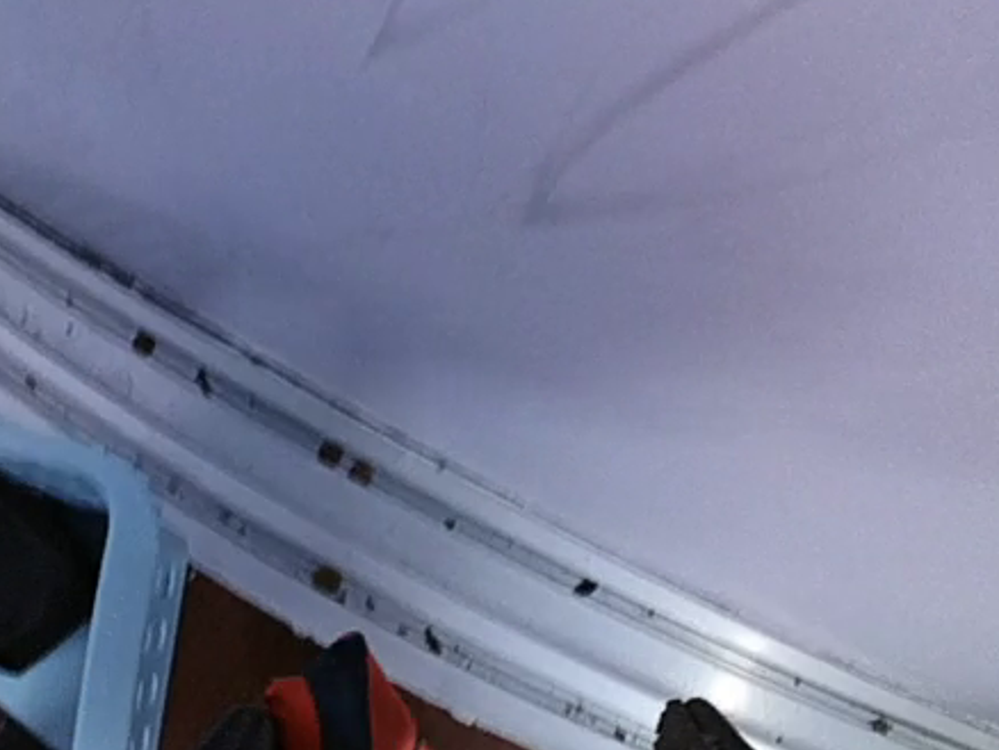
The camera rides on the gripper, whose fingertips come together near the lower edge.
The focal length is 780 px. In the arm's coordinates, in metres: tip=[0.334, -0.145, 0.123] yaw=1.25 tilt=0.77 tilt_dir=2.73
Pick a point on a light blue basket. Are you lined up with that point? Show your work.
Light blue basket: pixel (94, 698)
Spot straight below the gripper: (429, 669)
Error right in the image ≈ -0.065 m
Error up in the image ≈ -0.001 m
Image right, in the arm's axes = (cos(yaw), sin(yaw)) = (cos(1.25), sin(1.25)) = (0.315, 0.949)
Image up, in the arm's axes = (-sin(yaw), cos(yaw)) = (-0.949, 0.315)
Move = error right * image right + error up * image up = -0.065 * (0.315, 0.949) + (-0.001) * (-0.949, 0.315) = (-0.020, -0.062) m
Target = tip + move = (0.334, -0.145) + (-0.020, -0.062) = (0.314, -0.207) m
Distance to move = sqrt((-0.020)^2 + (-0.062)^2) = 0.065 m
Lined up (within 0.02 m)? 0.065 >= 0.02, so no
